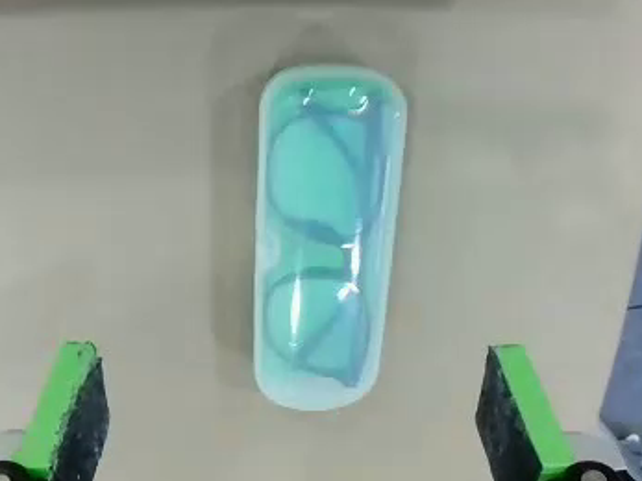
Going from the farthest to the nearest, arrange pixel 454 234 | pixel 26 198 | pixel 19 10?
1. pixel 454 234
2. pixel 26 198
3. pixel 19 10

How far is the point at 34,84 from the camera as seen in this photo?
10.12 inches

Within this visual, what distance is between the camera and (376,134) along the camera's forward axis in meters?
0.273

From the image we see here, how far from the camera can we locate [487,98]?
300 millimetres

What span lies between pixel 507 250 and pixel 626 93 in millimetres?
103

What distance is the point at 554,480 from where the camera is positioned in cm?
10.3

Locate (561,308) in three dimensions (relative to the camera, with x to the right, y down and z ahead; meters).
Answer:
(0.136, 0.039, 0.361)

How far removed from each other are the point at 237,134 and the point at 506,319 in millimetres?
178

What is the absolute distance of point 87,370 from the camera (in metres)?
0.126

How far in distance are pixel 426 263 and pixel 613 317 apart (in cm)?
13.4

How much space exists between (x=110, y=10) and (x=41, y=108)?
51mm

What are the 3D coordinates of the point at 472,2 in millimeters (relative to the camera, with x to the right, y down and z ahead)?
(68, -105, 280)

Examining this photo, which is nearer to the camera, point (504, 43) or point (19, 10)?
point (19, 10)

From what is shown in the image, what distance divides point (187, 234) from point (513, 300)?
176 millimetres

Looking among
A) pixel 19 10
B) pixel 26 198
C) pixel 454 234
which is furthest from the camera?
pixel 454 234

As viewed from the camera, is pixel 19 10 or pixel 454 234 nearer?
pixel 19 10

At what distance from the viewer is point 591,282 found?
0.357 m

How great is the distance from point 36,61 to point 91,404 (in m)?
0.181

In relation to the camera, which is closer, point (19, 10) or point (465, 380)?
point (19, 10)

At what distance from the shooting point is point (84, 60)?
0.844 ft

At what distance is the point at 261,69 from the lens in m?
0.274

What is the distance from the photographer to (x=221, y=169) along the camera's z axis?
28.9cm

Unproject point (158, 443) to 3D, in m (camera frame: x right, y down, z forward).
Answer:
(-0.087, 0.111, 0.344)
